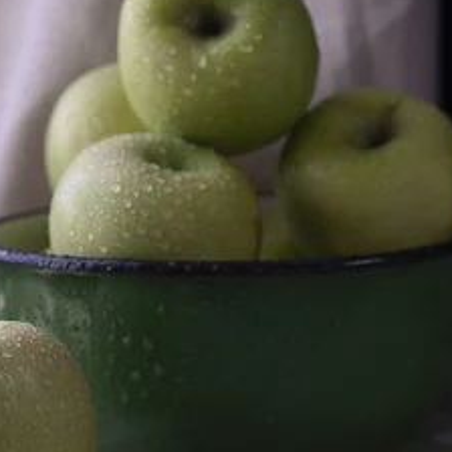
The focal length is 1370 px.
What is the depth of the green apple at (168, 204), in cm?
65.1
